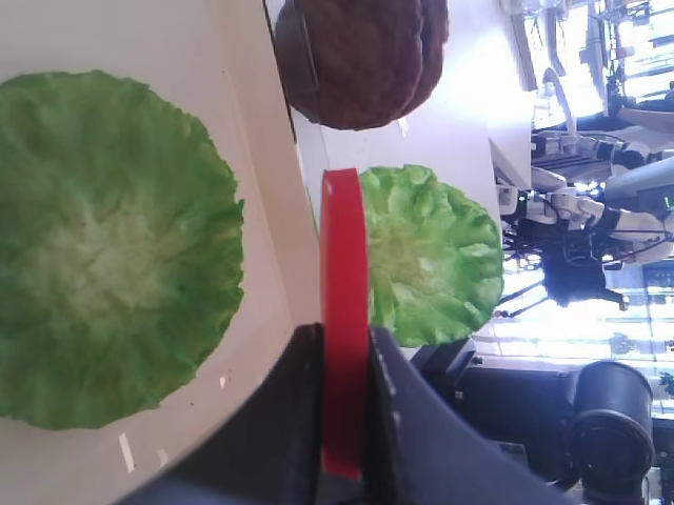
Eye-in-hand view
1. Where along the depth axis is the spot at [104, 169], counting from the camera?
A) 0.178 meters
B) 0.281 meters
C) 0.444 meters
A) 0.178 meters
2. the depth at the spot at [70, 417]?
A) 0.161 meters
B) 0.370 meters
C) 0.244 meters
A) 0.161 meters
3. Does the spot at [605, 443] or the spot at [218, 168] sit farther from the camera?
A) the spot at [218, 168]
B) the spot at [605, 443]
B) the spot at [605, 443]
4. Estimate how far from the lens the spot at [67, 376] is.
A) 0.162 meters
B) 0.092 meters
A) 0.162 meters
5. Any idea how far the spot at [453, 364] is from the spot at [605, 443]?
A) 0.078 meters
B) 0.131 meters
B) 0.131 meters
